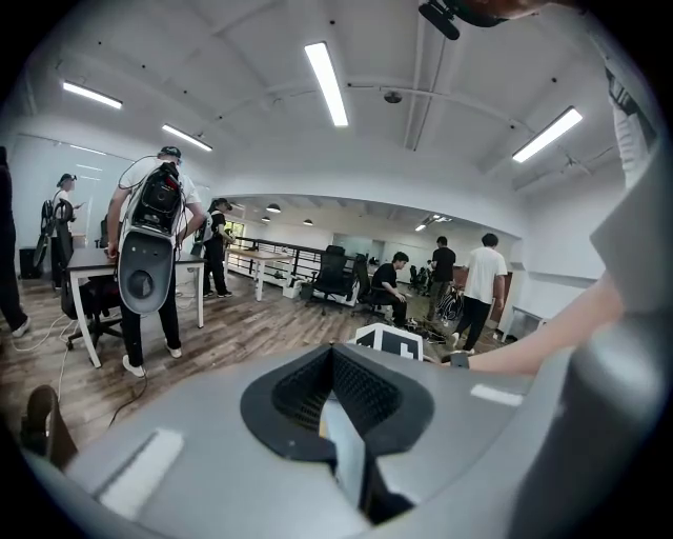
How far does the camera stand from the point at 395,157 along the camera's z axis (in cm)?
274.2

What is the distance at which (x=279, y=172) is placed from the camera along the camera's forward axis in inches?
133.07

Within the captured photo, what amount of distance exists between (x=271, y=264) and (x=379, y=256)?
3355mm

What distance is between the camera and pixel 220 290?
7.795ft

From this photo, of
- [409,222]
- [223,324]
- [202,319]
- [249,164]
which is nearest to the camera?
[202,319]

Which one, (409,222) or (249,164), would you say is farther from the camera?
(409,222)

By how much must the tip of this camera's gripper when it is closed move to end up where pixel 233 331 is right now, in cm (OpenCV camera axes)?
(-111.4, 68.6, 144.6)

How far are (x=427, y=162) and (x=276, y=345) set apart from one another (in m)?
4.019

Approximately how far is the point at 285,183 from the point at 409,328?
390.9cm

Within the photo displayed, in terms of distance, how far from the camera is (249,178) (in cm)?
359.4

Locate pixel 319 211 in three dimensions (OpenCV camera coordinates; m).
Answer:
(-0.445, -1.919, 5.370)

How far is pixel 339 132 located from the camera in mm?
2877

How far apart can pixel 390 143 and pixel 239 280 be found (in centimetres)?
452.8

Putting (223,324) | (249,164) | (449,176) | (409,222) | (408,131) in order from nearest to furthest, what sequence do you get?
1. (223,324)
2. (408,131)
3. (449,176)
4. (249,164)
5. (409,222)

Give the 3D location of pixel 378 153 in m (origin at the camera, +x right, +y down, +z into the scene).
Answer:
(0.956, -2.335, 2.815)

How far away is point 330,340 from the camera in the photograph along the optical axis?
181.3 cm

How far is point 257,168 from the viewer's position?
3.520m

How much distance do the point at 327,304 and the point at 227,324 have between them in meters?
1.830

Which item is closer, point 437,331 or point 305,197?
point 437,331

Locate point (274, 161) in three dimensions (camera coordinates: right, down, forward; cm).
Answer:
(-139.9, -257.1, 337.9)

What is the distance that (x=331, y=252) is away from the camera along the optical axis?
3041mm

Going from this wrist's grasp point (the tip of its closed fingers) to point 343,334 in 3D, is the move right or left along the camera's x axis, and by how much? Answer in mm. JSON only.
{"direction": "right", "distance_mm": 145}

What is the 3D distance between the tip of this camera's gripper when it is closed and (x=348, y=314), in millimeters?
2785

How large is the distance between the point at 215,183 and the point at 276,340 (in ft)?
16.292

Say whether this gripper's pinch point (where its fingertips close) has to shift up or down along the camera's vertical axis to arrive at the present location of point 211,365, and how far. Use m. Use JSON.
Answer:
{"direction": "down", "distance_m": 0.768}

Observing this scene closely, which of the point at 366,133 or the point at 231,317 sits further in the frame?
the point at 366,133

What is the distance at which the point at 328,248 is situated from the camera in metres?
3.084
